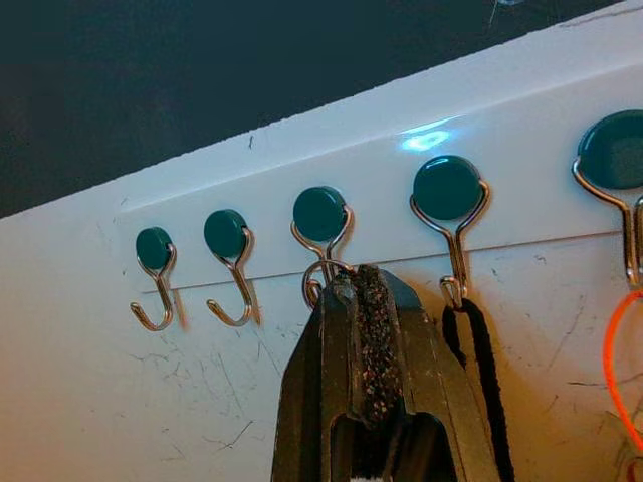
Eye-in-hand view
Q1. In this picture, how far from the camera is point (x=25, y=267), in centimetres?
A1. 24.1 cm

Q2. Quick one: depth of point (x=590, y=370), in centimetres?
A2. 11.0 cm

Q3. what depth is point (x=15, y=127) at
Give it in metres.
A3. 0.223 m

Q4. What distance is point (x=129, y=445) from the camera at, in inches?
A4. 8.9 in

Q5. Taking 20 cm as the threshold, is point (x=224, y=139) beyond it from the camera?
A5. no

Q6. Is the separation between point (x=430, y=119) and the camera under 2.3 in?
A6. no

